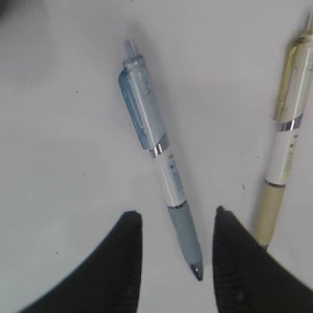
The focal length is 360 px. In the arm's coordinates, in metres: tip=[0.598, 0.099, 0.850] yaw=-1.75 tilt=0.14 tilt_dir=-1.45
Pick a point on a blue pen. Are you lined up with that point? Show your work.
Blue pen: pixel (158, 154)
Where the gripper would land: (157, 152)
Offset right in the picture ≈ 0.000 m
Offset up in the picture ≈ -0.002 m
Picture right, in the arm's axes = (cos(yaw), sin(yaw)) = (cos(-1.75), sin(-1.75)) = (-0.178, -0.984)
Picture up, in the arm's axes = (-sin(yaw), cos(yaw)) = (0.984, -0.178)
Move = offset right · picture right + offset up · picture up = 0.000 · (-0.178, -0.984) + (-0.002) · (0.984, -0.178) = (-0.002, 0.000) m
New position = tip + move = (0.598, 0.099) + (-0.002, 0.000) = (0.596, 0.099) m
Distance to move = √((-0.002)² + 0.000²) = 0.002 m
Lined up (within 0.02 m)? 0.002 < 0.02, so yes
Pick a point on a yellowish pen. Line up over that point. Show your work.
Yellowish pen: pixel (289, 135)
Where the gripper would land: (157, 152)
Offset right in the picture ≈ 0.072 m
Offset up in the picture ≈ 0.008 m
Picture right, in the arm's axes = (cos(yaw), sin(yaw)) = (cos(-1.75), sin(-1.75)) = (-0.178, -0.984)
Picture up, in the arm's axes = (-sin(yaw), cos(yaw)) = (0.984, -0.178)
Move = offset right · picture right + offset up · picture up = 0.072 · (-0.178, -0.984) + 0.008 · (0.984, -0.178) = (-0.005, -0.072) m
New position = tip + move = (0.598, 0.099) + (-0.005, -0.072) = (0.593, 0.027) m
Distance to move = √((-0.005)² + (-0.072)²) = 0.072 m
Lined up to begin with (within 0.02 m)? 0.072 ≥ 0.02, so no
